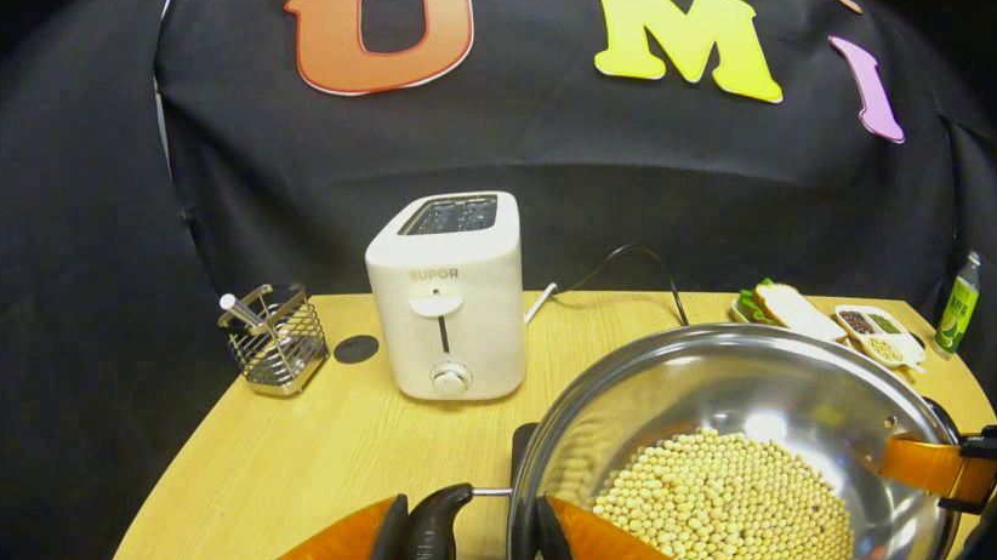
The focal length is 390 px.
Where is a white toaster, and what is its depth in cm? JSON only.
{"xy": [445, 273], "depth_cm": 25.6}
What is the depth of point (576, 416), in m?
0.175
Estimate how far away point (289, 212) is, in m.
0.516
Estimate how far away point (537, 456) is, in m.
0.151
